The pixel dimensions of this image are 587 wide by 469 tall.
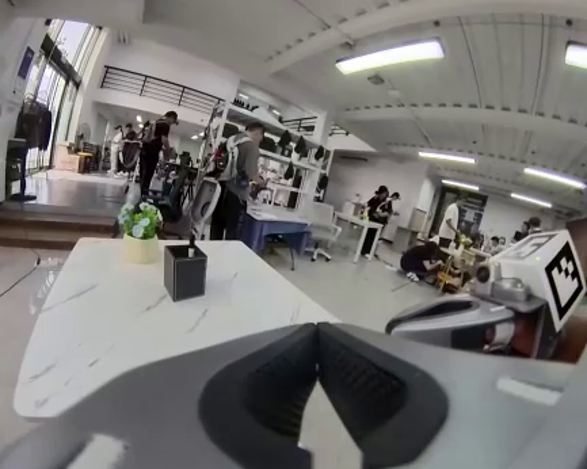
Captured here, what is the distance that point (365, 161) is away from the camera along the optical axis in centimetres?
520.4

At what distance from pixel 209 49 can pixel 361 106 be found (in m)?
2.80

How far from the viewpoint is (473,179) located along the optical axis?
13.601ft

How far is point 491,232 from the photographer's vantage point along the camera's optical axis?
406.5 centimetres

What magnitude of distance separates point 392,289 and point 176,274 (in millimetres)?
2969

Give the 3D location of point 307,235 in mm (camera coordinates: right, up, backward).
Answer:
(168, -9, -2529)

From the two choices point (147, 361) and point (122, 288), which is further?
point (122, 288)

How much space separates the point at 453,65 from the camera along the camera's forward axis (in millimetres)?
1475

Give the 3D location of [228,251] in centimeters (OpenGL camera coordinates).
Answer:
(-28.5, -7.5, -87.9)

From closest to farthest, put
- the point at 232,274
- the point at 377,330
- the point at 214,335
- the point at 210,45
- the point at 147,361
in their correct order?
the point at 147,361 → the point at 214,335 → the point at 232,274 → the point at 377,330 → the point at 210,45

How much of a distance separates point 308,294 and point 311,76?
3291mm

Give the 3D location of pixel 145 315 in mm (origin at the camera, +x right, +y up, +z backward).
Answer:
(-331, -181, -392)

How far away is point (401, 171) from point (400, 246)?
6.607ft

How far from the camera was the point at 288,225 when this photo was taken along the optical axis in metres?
2.31

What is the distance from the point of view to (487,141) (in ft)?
8.84

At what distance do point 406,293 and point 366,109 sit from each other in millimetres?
3414

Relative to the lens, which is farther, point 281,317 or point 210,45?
point 210,45

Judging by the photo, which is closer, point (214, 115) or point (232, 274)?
point (232, 274)

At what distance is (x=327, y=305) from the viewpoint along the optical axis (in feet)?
6.69

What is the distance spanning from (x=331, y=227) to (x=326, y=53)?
8.343 ft

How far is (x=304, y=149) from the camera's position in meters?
3.09

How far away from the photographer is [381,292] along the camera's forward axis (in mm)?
2604

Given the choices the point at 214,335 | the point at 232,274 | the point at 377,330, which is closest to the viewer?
the point at 214,335
